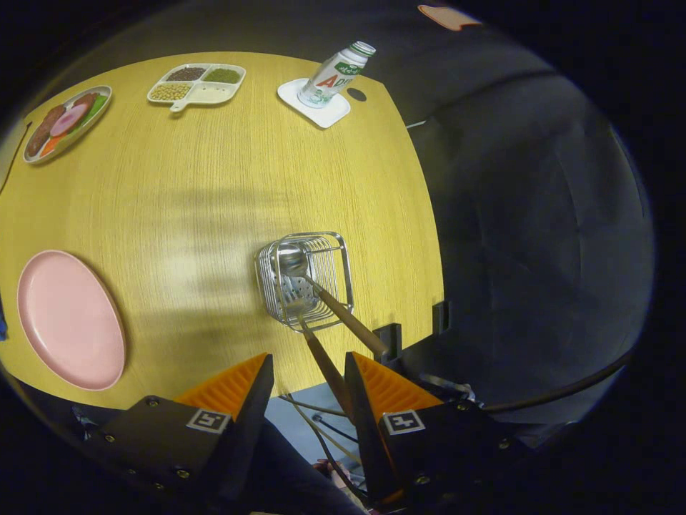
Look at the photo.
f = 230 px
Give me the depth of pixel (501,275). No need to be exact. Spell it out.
Twenty-eight inches

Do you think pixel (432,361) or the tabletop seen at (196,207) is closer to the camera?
The tabletop seen at (196,207)

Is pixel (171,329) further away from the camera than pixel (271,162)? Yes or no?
No

